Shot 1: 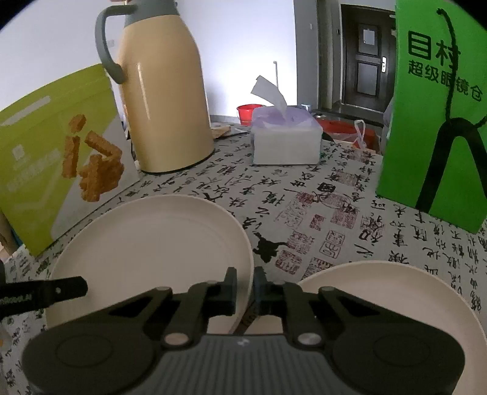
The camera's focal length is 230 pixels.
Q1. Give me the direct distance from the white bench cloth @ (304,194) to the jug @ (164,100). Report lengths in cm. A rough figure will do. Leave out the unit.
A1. 24

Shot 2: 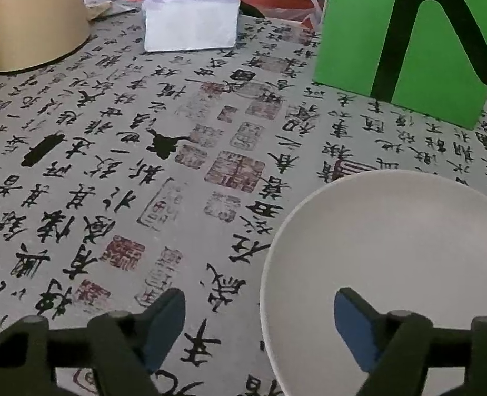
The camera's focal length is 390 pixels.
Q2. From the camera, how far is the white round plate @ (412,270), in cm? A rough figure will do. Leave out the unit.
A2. 23

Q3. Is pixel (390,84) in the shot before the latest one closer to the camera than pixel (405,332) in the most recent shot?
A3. no

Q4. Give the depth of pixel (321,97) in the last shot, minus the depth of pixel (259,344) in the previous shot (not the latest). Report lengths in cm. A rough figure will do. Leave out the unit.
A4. 30

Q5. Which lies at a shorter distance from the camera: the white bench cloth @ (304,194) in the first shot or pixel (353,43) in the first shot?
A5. white bench cloth @ (304,194) in the first shot

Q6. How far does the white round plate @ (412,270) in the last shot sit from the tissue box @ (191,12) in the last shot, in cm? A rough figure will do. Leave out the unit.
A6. 32

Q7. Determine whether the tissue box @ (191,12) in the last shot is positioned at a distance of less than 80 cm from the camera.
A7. yes

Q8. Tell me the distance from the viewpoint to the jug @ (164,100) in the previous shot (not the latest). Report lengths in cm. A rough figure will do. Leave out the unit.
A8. 28

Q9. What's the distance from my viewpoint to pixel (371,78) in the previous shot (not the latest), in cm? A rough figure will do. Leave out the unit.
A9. 320

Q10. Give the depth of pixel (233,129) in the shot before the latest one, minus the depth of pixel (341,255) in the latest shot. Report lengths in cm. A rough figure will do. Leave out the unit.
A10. 23

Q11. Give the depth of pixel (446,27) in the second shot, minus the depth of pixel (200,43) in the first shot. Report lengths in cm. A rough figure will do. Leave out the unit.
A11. -207

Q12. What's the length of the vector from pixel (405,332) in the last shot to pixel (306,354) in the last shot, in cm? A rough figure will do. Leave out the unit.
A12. 11

